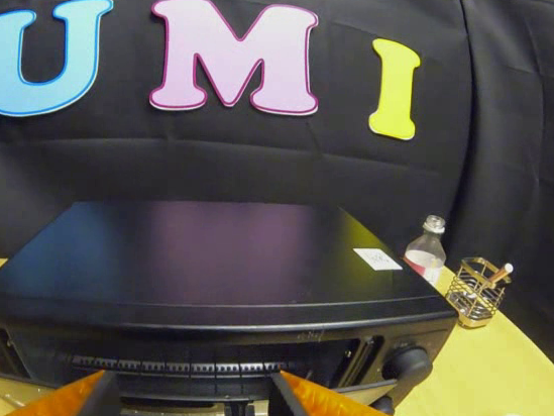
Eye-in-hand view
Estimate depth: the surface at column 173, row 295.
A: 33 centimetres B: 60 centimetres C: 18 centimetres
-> C
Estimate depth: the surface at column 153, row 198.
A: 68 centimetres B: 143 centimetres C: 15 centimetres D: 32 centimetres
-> A
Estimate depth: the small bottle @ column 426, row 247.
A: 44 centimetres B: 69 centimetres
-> A
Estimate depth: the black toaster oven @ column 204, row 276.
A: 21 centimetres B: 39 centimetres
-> A
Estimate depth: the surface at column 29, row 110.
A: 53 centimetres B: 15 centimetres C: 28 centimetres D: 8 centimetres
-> A
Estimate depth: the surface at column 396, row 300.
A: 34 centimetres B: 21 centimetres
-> B
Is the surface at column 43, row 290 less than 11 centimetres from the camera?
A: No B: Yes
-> A
